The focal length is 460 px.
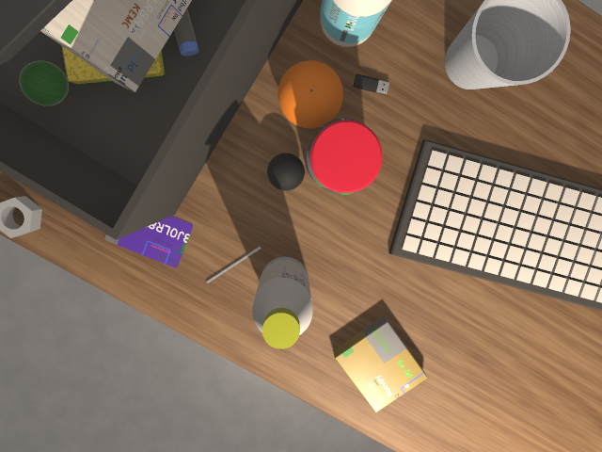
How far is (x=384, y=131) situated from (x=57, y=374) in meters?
1.322

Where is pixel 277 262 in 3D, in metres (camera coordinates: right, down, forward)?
(-0.026, 0.039, 0.492)

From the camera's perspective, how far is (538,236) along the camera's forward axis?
0.500m

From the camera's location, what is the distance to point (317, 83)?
0.432 m

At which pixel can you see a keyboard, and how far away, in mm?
[502,224], 501 mm

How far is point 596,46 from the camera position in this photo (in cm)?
49.0

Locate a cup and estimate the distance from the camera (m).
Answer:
[509,43], 0.461 m

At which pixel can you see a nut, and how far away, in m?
(28,213), 0.484 m

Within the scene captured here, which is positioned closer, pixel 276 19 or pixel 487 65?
pixel 276 19

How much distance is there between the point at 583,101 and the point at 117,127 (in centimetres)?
50.7

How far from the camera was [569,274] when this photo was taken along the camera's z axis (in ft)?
1.670

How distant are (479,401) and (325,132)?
37.7cm

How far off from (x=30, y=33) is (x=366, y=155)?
10.99 inches

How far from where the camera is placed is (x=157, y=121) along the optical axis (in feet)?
1.608

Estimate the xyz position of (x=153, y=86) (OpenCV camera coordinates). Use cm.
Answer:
(-15.6, -14.8, 48.5)

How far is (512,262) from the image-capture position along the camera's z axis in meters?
0.507

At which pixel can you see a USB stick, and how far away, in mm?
[371, 84], 483 mm

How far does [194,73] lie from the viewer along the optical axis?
19.05 inches

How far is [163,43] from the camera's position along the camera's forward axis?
0.433 m

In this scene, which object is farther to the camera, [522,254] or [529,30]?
[522,254]

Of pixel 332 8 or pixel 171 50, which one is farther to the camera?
pixel 171 50
